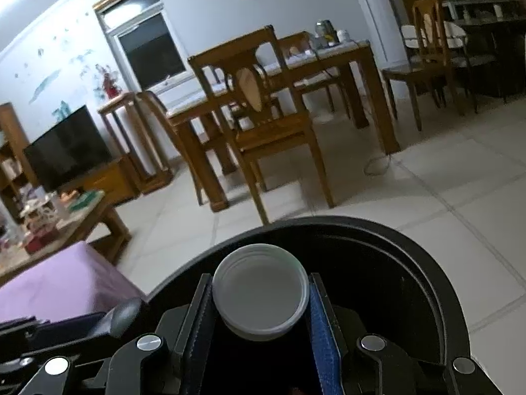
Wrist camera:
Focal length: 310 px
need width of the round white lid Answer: About 37 mm
